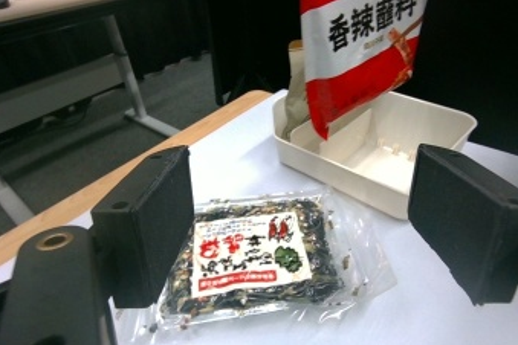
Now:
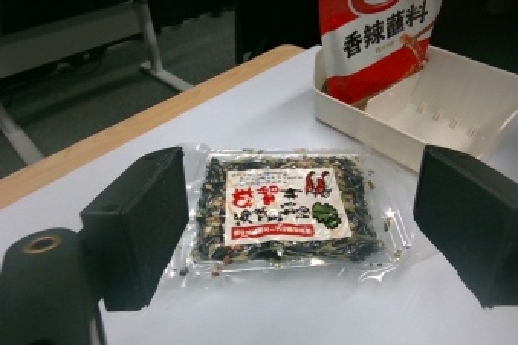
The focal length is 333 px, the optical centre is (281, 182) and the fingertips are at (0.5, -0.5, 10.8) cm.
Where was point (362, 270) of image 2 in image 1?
[322, 311]
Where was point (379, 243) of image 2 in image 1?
[339, 282]
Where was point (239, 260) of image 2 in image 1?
[205, 311]
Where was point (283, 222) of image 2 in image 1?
[247, 269]
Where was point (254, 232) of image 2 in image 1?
[220, 282]
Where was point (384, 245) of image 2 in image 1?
[343, 283]
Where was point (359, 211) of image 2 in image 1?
[320, 251]
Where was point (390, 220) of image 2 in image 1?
[348, 258]
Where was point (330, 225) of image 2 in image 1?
[292, 268]
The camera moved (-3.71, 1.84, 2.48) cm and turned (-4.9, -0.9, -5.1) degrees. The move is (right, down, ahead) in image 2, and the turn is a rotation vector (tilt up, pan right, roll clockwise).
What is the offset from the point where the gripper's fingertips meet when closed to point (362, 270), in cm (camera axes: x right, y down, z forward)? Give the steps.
In image 1: (322, 311)
Lens distortion: small
Corrected for the turn = (322, 311) rotated by (4.9, 0.9, 5.1) degrees = (316, 283)
Disparity in x = 316 - 362 = -46 px
Pixels from centre = 316 - 281 = 35 px
Depth = (focal length × move right - pixels from centre × move ahead) / disparity = (333 × (-3.71) - 35 × 2.48) / (-46) = (-1235.43 - 86.8) / (-46) = -1322.23 / (-46) = 28.7 cm
Right of the camera ≈ 7.1 cm
Down from the camera ≈ 7.7 cm
Offset = (right, down, depth) - fingertips = (7.1, 7.7, 28.7) - (0.5, -0.5, 10.8) = (6.6, 8.2, 17.9) cm
Between the fingers? no
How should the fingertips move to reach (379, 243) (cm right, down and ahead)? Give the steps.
In image 1: (339, 282)
Lens distortion: small
Corrected for the turn = (339, 282) rotated by (4.9, 0.9, 5.1) degrees = (335, 257)
Disparity in x = 335 - 379 = -44 px
Pixels from centre = 335 - 281 = 54 px
Depth = (focal length × move right - pixels from centre × move ahead) / disparity = (333 × (-3.71) - 54 × 2.48) / (-44) = (-1235.43 - 133.92) / (-44) = -1369.35 / (-44) = 31.1 cm
Right of the camera = (x - centre x) × depth / focal length = (379 - 281) × 31.1 / 333 = 9.2 cm
Down from the camera = (y - centre y) × depth / focal length = (243 - 182) × 31.1 / 333 = 5.7 cm
Offset = (right, down, depth) - fingertips = (9.2, 5.7, 31.1) - (0.5, -0.5, 10.8) = (8.7, 6.2, 20.3) cm
Between the fingers? no
